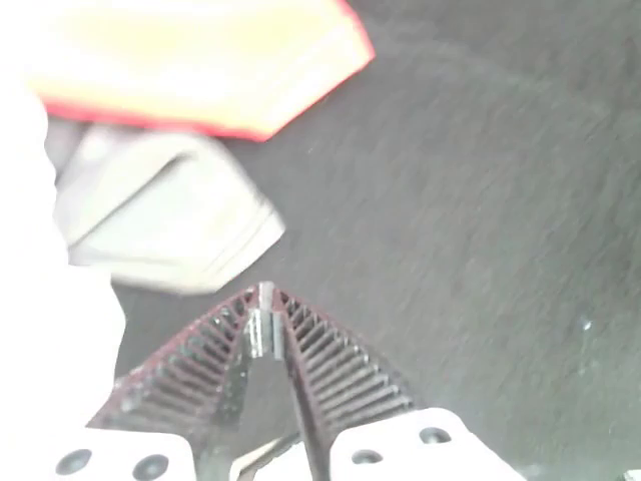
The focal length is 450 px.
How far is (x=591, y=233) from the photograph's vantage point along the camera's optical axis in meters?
0.22

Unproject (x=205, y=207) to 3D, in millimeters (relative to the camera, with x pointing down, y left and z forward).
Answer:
(-13, 45, 180)

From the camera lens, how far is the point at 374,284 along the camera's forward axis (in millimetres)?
222

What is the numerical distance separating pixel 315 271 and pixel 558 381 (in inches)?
6.16

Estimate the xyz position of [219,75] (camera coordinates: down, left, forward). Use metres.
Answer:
(-0.057, 0.035, 0.157)

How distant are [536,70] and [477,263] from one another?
8.9 cm

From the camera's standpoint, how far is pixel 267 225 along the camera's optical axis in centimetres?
19.8

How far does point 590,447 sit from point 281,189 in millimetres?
252

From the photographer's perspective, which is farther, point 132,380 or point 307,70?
point 307,70

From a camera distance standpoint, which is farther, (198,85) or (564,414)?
(564,414)

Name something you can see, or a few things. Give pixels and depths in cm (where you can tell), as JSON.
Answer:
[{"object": "red shirt", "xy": [201, 60], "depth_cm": 15.4}, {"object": "grey shirt", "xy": [160, 220], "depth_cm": 17.9}, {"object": "white cloth", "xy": [41, 301]}]

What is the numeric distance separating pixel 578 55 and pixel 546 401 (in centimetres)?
18.7

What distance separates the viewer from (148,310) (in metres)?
0.22

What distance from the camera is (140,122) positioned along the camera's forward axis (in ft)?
0.53

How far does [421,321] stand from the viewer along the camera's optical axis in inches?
9.18

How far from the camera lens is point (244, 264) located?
0.20m

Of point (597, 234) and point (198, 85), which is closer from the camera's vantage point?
point (198, 85)

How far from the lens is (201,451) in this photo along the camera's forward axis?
7.5cm
